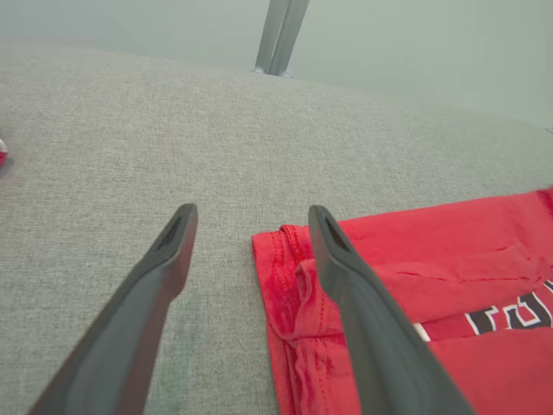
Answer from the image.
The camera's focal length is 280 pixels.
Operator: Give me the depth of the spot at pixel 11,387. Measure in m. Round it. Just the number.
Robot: 0.11
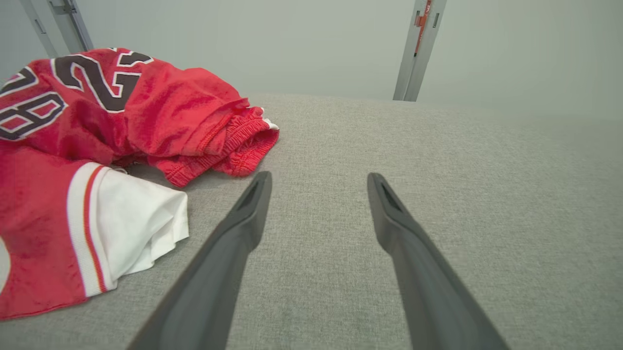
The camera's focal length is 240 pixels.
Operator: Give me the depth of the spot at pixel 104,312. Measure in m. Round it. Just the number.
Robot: 0.15
